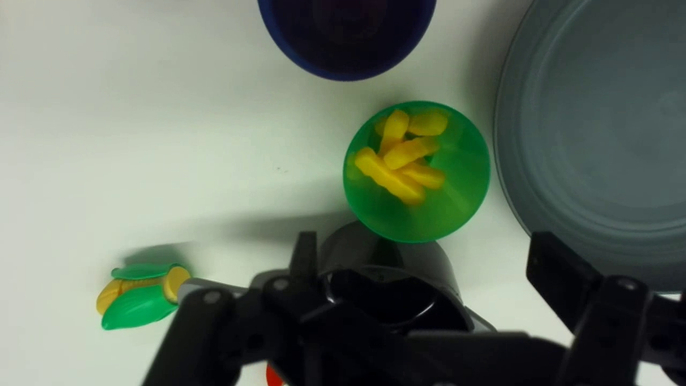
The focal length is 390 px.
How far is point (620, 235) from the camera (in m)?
0.276
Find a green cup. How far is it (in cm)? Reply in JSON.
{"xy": [408, 224], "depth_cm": 22.8}
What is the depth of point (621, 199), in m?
0.277
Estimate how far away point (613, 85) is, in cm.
25.7
